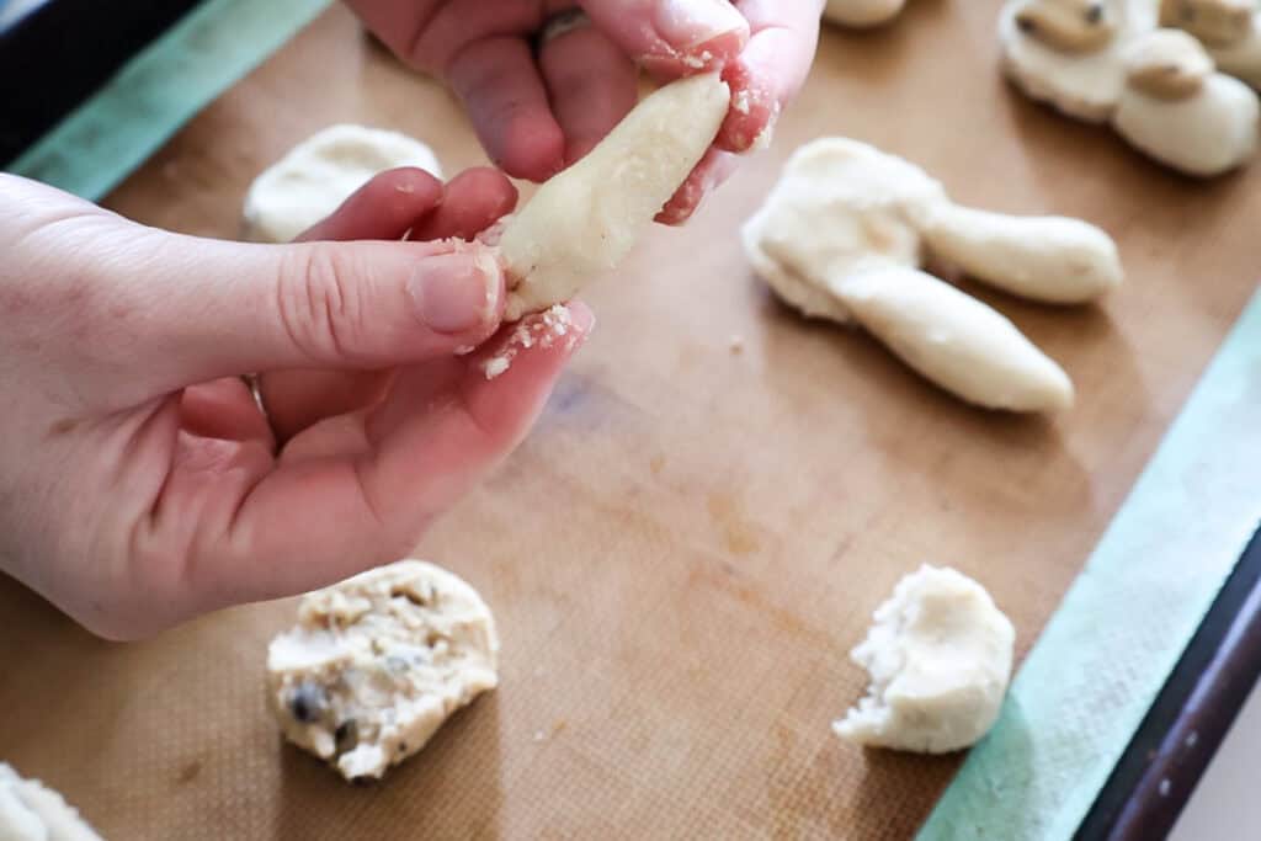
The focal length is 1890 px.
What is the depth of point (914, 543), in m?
0.374
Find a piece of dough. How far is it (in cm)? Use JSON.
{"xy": [608, 195], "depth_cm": 29.2}
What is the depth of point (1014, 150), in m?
0.440
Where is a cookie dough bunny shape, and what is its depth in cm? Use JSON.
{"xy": [883, 285], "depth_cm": 39.7}
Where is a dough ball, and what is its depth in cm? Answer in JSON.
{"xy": [381, 666], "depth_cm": 34.6}
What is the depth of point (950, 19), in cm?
46.6
